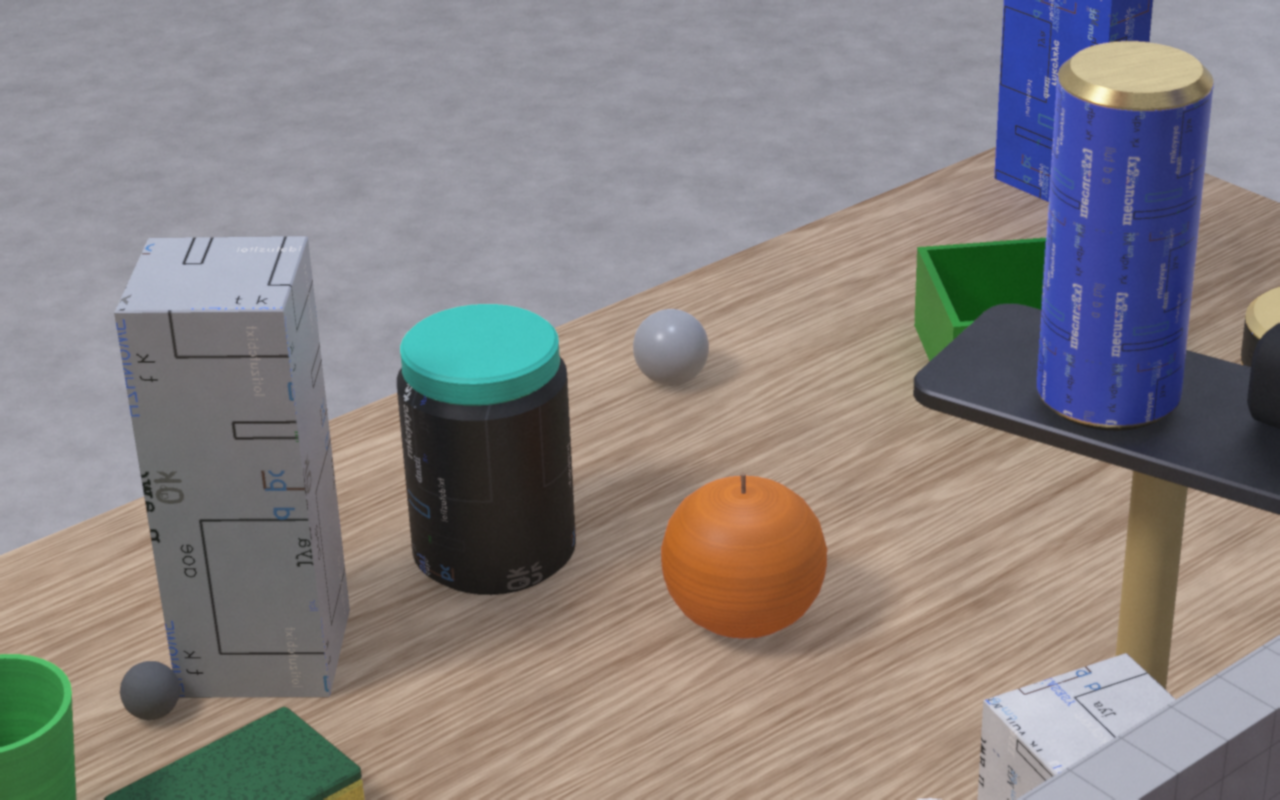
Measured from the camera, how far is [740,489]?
3.616ft

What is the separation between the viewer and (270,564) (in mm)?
1055

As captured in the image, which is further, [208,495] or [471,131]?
[471,131]

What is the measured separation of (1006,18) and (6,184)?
83.03 inches

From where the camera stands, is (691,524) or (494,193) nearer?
(691,524)

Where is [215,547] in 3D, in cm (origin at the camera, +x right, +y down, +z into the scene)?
(-18.9, 6.6, 105.1)

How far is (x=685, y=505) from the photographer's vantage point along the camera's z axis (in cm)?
110.8

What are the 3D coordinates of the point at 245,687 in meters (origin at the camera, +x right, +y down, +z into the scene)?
(-0.182, 0.133, 1.091)

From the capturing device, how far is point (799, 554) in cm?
108.8

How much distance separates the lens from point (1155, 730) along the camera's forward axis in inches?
24.38

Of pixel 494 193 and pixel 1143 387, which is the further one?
pixel 494 193

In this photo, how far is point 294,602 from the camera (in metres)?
1.06

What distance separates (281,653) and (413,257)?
6.558 ft

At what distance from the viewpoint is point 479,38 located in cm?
368.5

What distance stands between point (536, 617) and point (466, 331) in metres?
0.14

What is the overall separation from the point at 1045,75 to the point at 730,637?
0.52 meters

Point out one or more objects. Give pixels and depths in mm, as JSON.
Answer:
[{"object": "can", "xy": [1122, 232], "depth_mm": 820}, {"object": "ball", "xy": [670, 347], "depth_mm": 1301}]

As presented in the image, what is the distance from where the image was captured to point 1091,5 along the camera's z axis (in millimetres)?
1424
